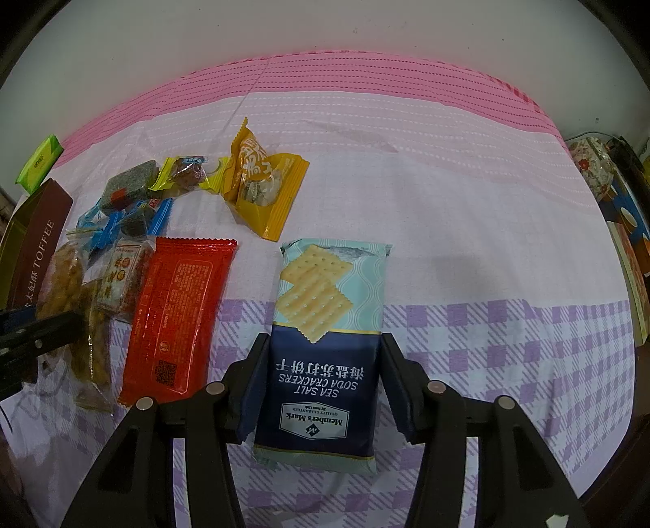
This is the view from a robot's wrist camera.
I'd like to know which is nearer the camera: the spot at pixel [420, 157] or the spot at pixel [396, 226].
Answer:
the spot at pixel [396, 226]
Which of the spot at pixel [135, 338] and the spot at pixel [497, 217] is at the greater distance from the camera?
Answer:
the spot at pixel [497, 217]
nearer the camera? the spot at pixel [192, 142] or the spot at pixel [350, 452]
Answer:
the spot at pixel [350, 452]
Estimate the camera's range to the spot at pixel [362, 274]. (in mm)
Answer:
approximately 122 mm
